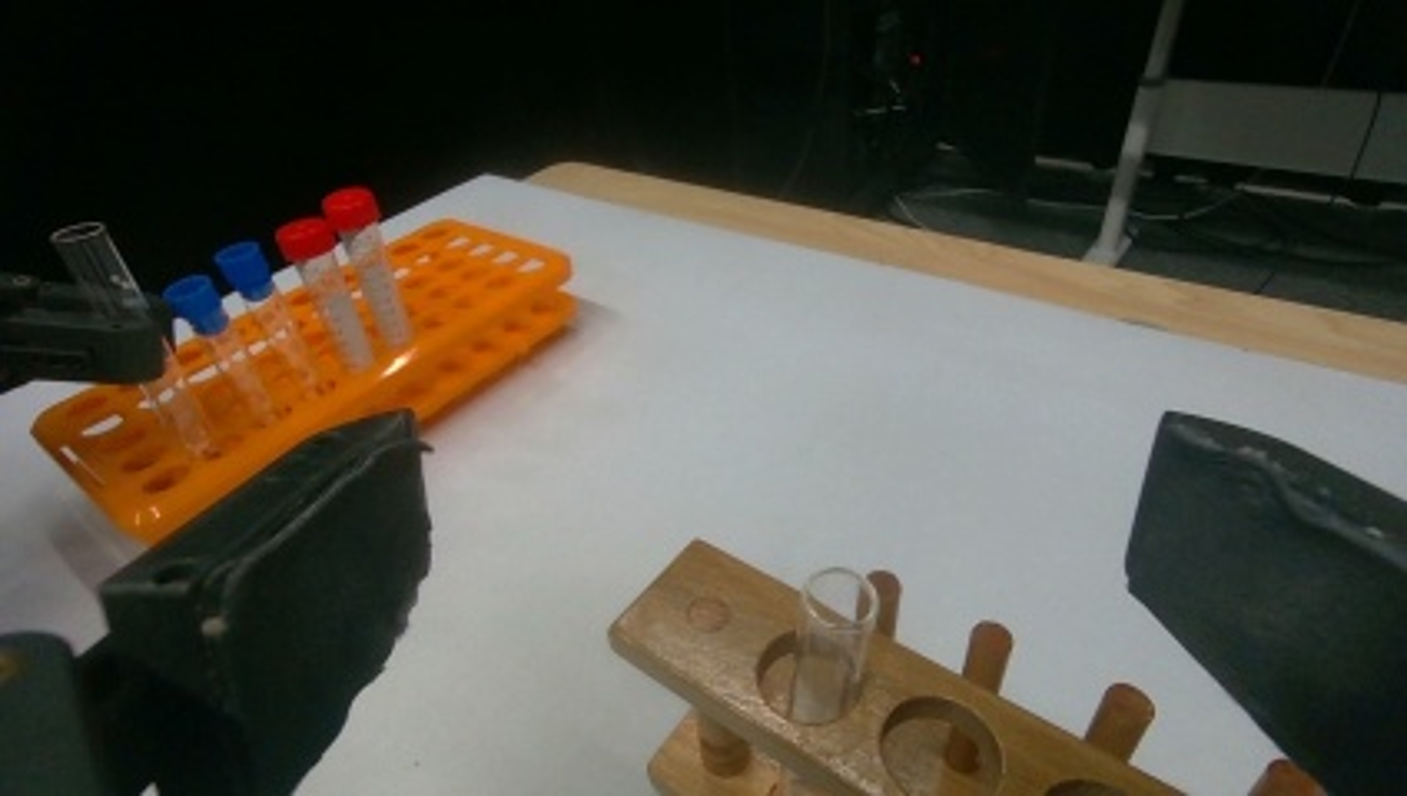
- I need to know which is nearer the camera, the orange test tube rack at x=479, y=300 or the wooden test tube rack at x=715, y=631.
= wooden test tube rack
